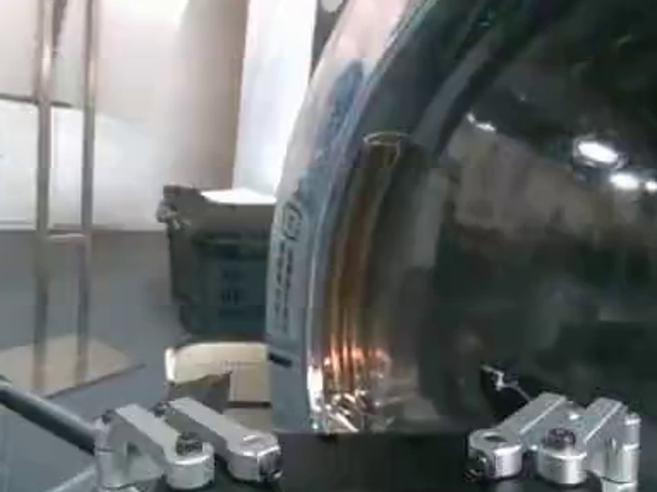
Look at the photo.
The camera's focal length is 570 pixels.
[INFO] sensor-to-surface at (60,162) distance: 2.99 metres
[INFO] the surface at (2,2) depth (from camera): 1.24 metres
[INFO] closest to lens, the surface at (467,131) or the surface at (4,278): the surface at (467,131)
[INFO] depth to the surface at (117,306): 2.01 metres
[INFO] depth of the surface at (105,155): 3.12 metres
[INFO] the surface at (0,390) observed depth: 0.83 metres
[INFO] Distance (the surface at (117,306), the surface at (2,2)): 1.07 metres
